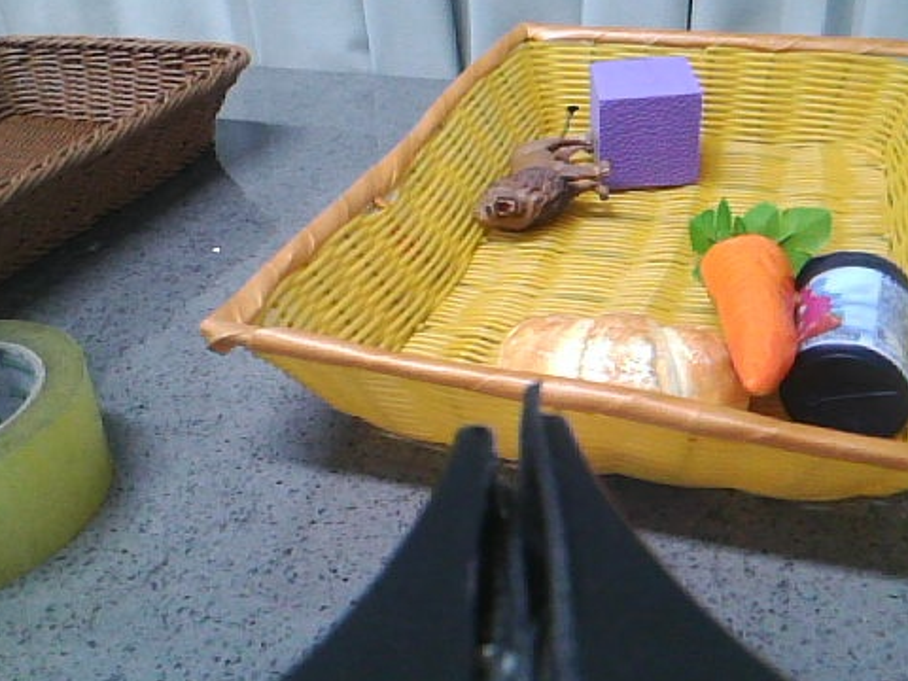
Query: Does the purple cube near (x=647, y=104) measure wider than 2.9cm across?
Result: yes
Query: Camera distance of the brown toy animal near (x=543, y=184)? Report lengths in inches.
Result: 20.5
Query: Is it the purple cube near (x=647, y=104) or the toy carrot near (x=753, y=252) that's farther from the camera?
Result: purple cube
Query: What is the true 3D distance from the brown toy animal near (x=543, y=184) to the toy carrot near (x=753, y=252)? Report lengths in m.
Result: 0.147
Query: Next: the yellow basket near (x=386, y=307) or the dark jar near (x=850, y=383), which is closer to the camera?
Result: dark jar
